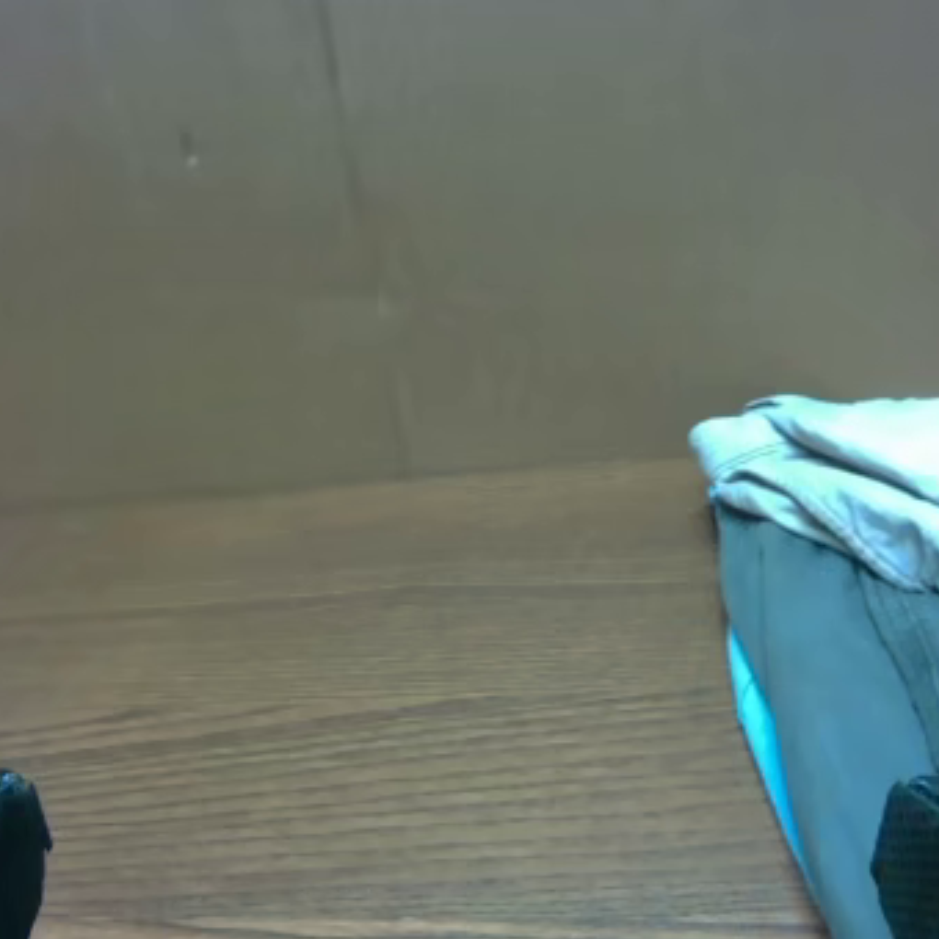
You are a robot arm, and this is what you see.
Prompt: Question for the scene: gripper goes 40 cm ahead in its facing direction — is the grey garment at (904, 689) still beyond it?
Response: No

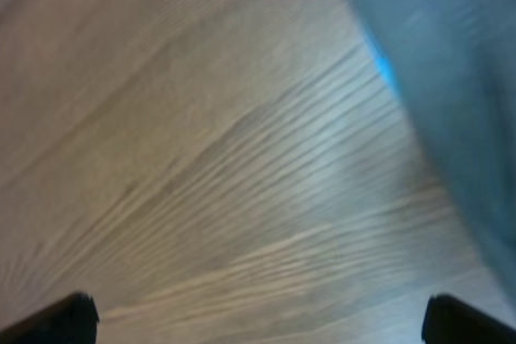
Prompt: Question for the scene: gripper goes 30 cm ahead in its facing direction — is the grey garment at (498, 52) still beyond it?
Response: No

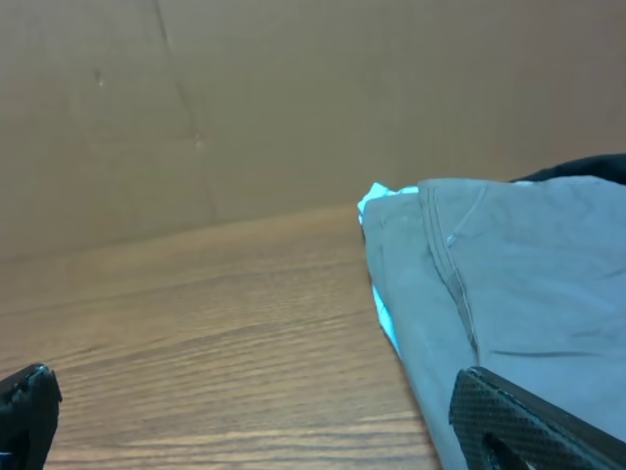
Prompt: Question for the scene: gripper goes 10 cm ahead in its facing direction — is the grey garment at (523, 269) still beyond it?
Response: Yes

